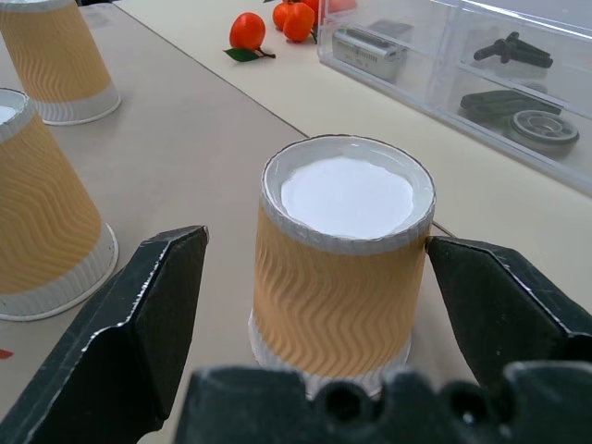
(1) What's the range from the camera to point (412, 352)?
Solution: 15 cm.
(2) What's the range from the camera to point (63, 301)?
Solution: 17 cm.
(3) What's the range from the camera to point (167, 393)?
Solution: 7 cm.
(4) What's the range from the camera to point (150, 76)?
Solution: 37 cm.
